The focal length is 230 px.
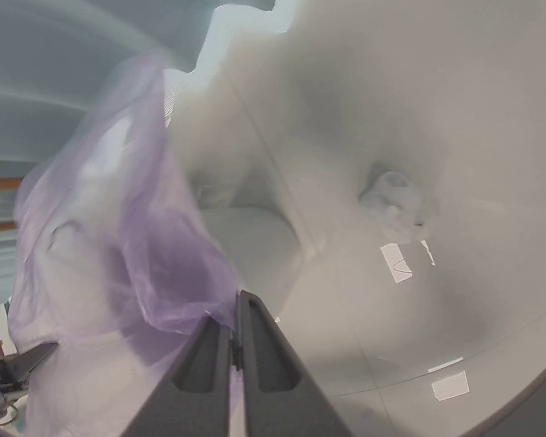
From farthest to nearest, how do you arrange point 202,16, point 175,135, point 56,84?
point 175,135 → point 202,16 → point 56,84

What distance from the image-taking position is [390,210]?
30.1 centimetres

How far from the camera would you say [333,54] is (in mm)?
327

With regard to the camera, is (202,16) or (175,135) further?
(175,135)

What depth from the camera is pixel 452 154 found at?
292mm

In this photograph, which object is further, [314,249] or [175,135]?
[175,135]

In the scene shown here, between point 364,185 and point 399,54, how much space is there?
0.22 meters

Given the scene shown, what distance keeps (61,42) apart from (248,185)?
1.386ft

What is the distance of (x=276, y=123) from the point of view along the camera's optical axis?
1.257 ft

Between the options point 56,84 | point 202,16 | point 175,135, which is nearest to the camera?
point 56,84

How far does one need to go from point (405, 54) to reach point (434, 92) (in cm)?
7.4

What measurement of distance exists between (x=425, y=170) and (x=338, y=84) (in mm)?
189

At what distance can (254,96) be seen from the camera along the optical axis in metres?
0.39

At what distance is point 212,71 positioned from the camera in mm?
411

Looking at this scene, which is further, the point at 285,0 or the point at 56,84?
the point at 285,0

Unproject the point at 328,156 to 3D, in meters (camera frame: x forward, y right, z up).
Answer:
(0.361, 0.090, 0.096)

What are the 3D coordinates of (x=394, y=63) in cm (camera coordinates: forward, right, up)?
(29.7, 19.8, 23.0)

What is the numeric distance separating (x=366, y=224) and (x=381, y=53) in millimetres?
272

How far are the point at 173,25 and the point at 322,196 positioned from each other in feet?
1.26

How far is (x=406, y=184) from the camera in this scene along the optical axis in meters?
0.26

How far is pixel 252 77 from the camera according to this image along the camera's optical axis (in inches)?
15.10

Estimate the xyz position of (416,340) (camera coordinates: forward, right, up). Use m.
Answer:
(0.345, 0.241, -0.206)

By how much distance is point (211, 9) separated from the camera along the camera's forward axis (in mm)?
328
